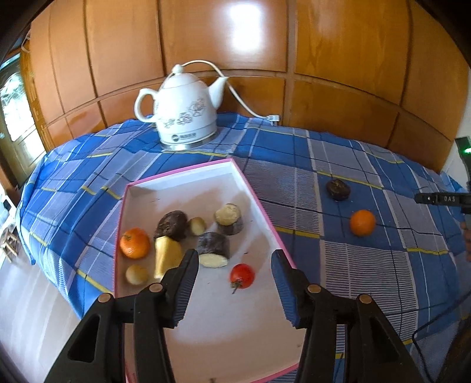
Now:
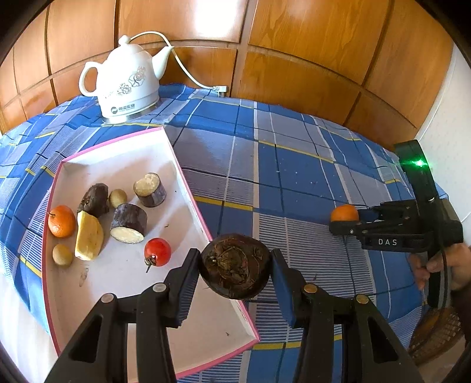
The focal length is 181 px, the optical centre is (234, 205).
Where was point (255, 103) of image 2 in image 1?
[307, 132]
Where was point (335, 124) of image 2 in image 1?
[379, 147]
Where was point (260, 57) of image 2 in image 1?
[306, 85]
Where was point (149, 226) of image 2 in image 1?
[231, 253]
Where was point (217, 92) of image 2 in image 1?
[270, 122]
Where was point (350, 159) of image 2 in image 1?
[395, 183]
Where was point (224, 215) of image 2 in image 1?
[296, 243]
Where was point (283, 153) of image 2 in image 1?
[339, 182]
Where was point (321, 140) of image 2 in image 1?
[369, 166]
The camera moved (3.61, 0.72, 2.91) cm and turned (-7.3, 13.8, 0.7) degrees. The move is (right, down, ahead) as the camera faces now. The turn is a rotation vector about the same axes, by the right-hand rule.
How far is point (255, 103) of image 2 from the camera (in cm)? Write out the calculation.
In image 1: (307, 132)
Lens distortion: too large to triangulate
Estimated depth ≈ 43.4 cm
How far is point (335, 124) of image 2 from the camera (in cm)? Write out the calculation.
In image 1: (379, 147)
Lens distortion: too large to triangulate
Estimated depth ≈ 47.4 cm
